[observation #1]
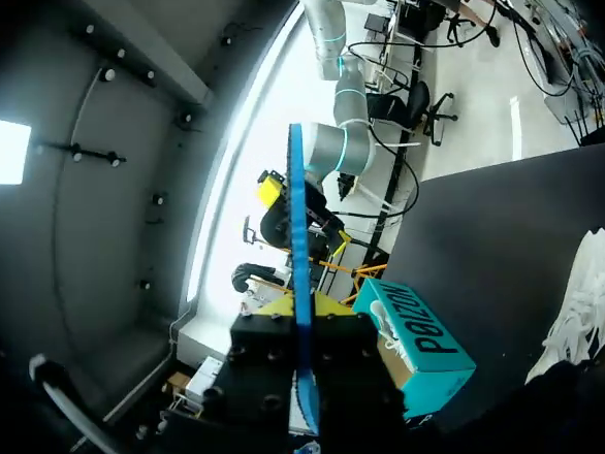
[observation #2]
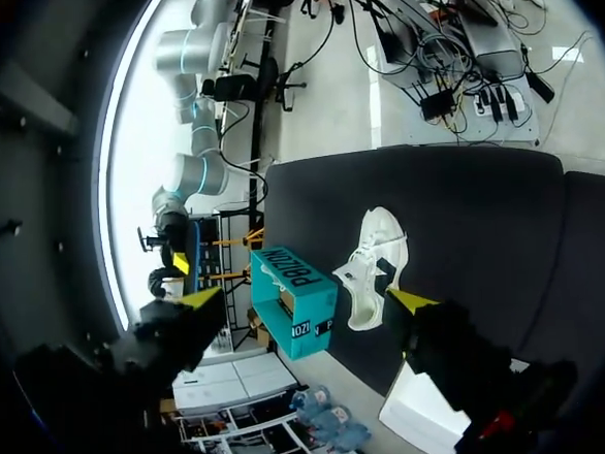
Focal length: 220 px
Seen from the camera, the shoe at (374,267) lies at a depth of 43.2 cm.
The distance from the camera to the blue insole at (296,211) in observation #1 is 9.5 cm.
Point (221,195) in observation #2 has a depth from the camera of 314.4 cm.
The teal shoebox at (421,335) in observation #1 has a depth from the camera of 33.4 cm.
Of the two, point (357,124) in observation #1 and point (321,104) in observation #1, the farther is point (321,104) in observation #1.
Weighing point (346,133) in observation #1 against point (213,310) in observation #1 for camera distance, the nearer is point (346,133) in observation #1.
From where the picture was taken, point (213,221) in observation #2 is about 285.5 cm away.
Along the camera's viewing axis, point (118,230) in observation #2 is 240.9 cm out.
